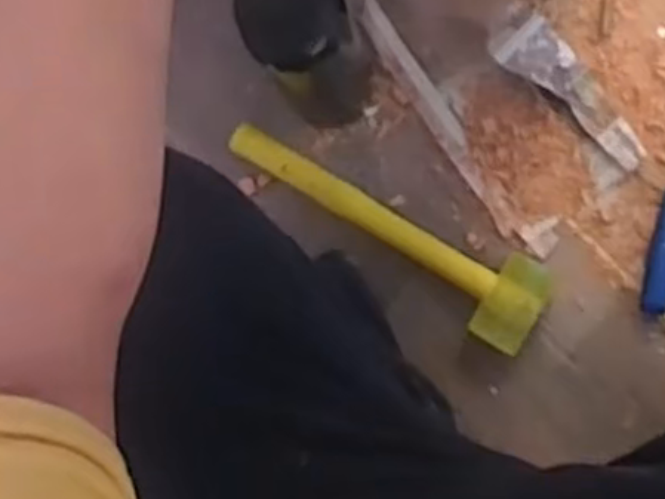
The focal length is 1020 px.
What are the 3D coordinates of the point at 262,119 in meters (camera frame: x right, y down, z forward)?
(-0.064, -0.122, 0.961)

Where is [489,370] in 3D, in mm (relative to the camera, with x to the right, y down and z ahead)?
(140, 108, 907)

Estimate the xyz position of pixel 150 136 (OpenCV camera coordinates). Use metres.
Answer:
(-0.056, -0.035, 0.319)

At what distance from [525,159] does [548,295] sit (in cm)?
12.3

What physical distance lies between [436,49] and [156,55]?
2.174ft

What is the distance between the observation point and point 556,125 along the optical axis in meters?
0.91

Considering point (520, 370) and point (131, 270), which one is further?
point (520, 370)

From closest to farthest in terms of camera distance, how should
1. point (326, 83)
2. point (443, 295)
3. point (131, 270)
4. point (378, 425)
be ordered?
point (131, 270) → point (378, 425) → point (326, 83) → point (443, 295)

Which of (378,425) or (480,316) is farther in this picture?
(480,316)

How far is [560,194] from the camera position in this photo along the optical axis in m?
0.91

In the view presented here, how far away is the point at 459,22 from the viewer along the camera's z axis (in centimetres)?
93.7

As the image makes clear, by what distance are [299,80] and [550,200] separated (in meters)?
0.25

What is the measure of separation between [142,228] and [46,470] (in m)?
0.08

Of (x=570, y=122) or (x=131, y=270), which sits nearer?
(x=131, y=270)

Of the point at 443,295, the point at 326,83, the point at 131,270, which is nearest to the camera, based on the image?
the point at 131,270

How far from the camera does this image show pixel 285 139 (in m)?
0.95

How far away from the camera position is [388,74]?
941mm

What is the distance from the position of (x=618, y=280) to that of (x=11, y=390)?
0.69 metres

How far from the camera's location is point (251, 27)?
71.3 centimetres

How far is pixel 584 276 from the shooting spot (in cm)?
90.1

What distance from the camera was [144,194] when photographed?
0.33 m

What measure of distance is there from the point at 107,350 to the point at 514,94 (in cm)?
64.2

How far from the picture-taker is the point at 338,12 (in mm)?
722
